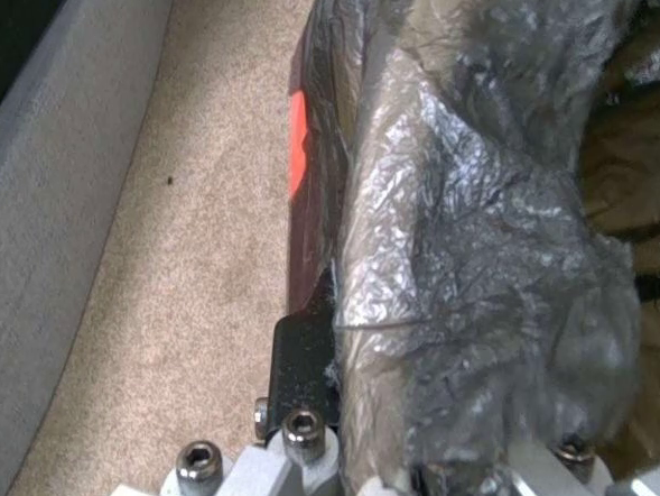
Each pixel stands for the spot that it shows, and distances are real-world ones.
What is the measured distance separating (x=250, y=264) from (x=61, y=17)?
319 mm

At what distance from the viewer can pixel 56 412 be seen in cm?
58.7

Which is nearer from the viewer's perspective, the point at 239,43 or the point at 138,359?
the point at 138,359

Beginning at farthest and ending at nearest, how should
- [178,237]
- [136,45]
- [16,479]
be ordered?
[136,45] → [178,237] → [16,479]

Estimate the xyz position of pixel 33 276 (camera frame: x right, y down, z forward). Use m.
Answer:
(-0.317, 0.023, 0.567)

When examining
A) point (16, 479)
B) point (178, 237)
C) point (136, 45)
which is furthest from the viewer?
point (136, 45)

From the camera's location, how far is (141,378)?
587 mm

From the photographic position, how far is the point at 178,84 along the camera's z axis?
2.770 ft

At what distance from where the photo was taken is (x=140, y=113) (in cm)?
80.6

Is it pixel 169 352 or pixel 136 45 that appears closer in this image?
pixel 169 352

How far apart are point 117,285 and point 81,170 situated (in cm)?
11.3

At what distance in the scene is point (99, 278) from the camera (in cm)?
67.3

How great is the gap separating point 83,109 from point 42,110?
0.079m

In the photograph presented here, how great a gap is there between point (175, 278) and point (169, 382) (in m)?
0.107

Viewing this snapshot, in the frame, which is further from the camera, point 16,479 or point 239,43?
point 239,43

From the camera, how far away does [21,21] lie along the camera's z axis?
57.3 centimetres

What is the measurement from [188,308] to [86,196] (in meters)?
0.173

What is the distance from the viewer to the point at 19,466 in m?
0.556

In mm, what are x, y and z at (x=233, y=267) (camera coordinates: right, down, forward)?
(-114, 18, 635)

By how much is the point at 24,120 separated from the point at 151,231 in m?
0.183

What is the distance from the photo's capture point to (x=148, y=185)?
0.741m

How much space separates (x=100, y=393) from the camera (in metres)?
0.588

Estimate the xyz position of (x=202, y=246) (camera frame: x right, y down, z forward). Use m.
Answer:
(-0.157, -0.001, 0.664)
